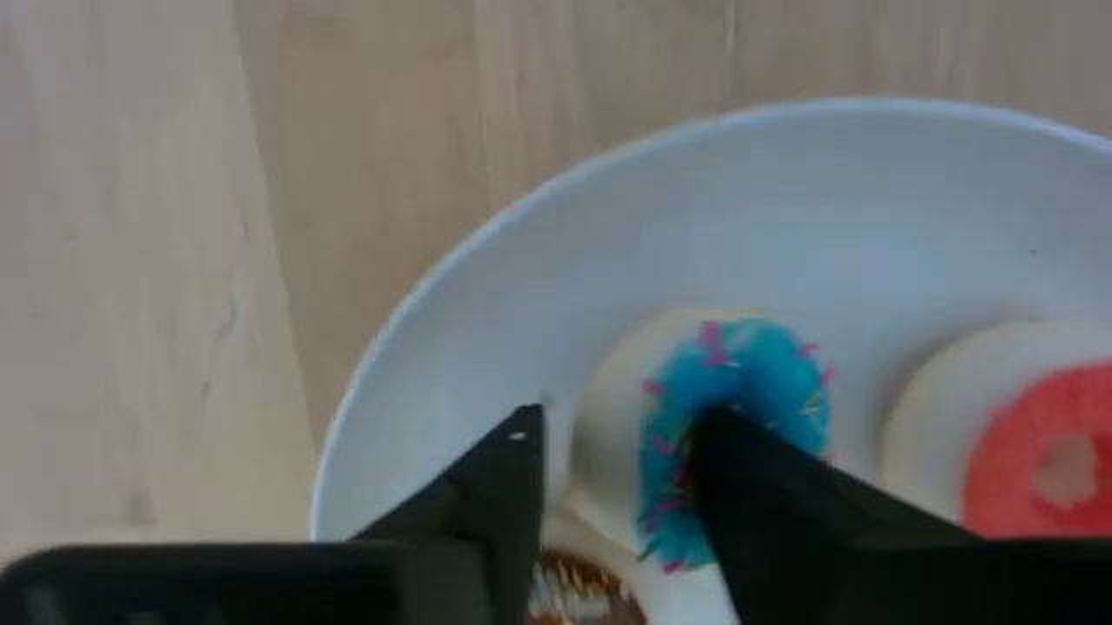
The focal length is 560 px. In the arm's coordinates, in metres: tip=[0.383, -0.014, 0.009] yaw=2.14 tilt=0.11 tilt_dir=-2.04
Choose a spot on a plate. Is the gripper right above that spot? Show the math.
Plate: pixel (520, 261)
Going straight down, the gripper lands at: (612, 416)
Offset right in the picture ≈ -0.019 m
Offset up in the picture ≈ 0.029 m
Picture right, in the arm's axes = (cos(yaw), sin(yaw)) = (cos(2.14), sin(2.14)) = (-0.539, 0.842)
Picture up, in the arm's axes = (-sin(yaw), cos(yaw)) = (-0.842, -0.539)
Move = offset right × picture right + offset up × picture up = -0.019 × (-0.539, 0.842) + 0.029 × (-0.842, -0.539) = (-0.014, -0.032) m
New position = tip + move = (0.383, -0.014) + (-0.014, -0.032) = (0.369, -0.046) m
Distance to move = √((-0.014)² + (-0.032)²) = 0.035 m
Lined up (within 0.02 m)? 0.035 ≥ 0.02, so no
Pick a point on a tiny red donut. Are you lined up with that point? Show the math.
Tiny red donut: pixel (1043, 460)
Going straight down, the gripper lands at: (612, 416)
Offset right in the picture ≈ 0.077 m
Offset up in the picture ≈ -0.004 m
Picture right, in the arm's axes = (cos(yaw), sin(yaw)) = (cos(2.14), sin(2.14)) = (-0.539, 0.842)
Picture up, in the arm's axes = (-sin(yaw), cos(yaw)) = (-0.842, -0.539)
Move = offset right × picture right + offset up × picture up = 0.077 × (-0.539, 0.842) + (-0.004) × (-0.842, -0.539) = (-0.038, 0.067) m
New position = tip + move = (0.383, -0.014) + (-0.038, 0.067) = (0.345, 0.053) m
Distance to move = √((-0.038)² + 0.067²) = 0.077 m
Lined up (within 0.02 m)? 0.077 ≥ 0.02, so no
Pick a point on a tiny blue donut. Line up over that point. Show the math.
Tiny blue donut: pixel (739, 375)
Going straight down, the gripper lands at: (612, 416)
Offset right in the picture ≈ 0.022 m
Offset up in the picture ≈ 0.011 m
Picture right, in the arm's axes = (cos(yaw), sin(yaw)) = (cos(2.14), sin(2.14)) = (-0.539, 0.842)
Picture up, in the arm's axes = (-sin(yaw), cos(yaw)) = (-0.842, -0.539)
Move = offset right × picture right + offset up × picture up = 0.022 × (-0.539, 0.842) + 0.011 × (-0.842, -0.539) = (-0.021, 0.013) m
New position = tip + move = (0.383, -0.014) + (-0.021, 0.013) = (0.362, -0.001) m
Distance to move = √((-0.021)² + 0.013²) = 0.025 m
Lined up already (within 0.02 m)? 0.025 ≥ 0.02, so no
